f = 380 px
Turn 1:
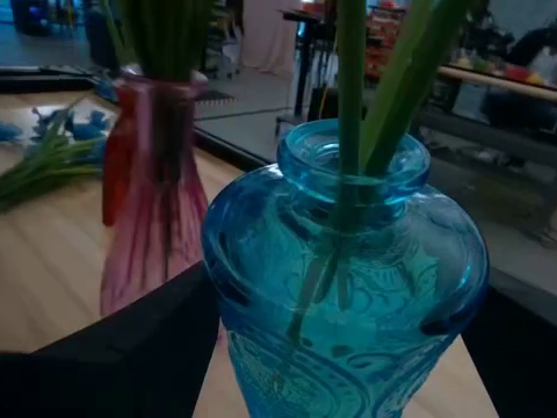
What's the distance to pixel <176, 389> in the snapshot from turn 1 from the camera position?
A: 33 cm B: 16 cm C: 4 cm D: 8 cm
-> D
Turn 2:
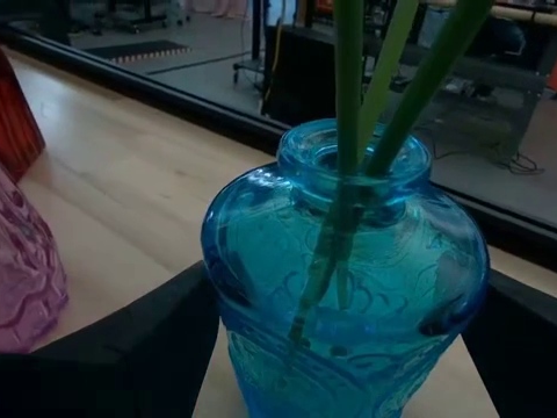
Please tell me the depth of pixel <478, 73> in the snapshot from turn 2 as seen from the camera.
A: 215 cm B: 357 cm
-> A
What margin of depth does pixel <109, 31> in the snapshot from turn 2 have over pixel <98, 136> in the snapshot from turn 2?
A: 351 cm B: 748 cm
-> A
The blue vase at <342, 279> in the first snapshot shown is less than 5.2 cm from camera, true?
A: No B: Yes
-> A
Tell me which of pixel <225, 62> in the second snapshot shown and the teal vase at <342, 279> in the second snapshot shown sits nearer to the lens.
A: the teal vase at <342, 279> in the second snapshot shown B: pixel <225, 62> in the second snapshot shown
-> A
